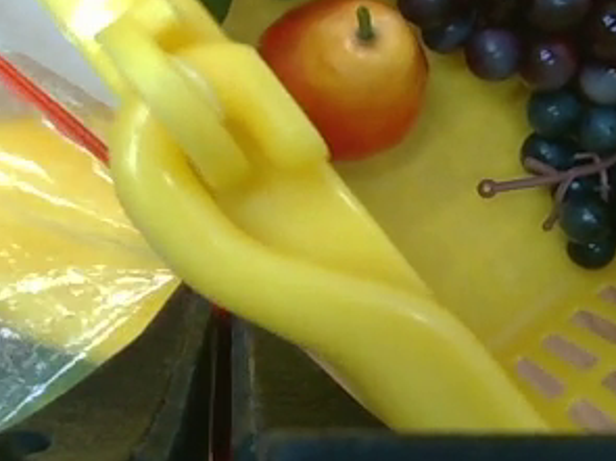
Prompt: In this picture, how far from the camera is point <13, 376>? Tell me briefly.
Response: I'd say 18.8 centimeters.

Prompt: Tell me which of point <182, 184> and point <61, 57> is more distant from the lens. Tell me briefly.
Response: The farther one is point <61, 57>.

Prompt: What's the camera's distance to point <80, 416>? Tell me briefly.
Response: Estimated at 8.3 centimeters.

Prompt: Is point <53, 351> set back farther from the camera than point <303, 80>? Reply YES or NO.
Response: NO

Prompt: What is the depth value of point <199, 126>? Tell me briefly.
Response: I'd estimate 10.4 centimeters.

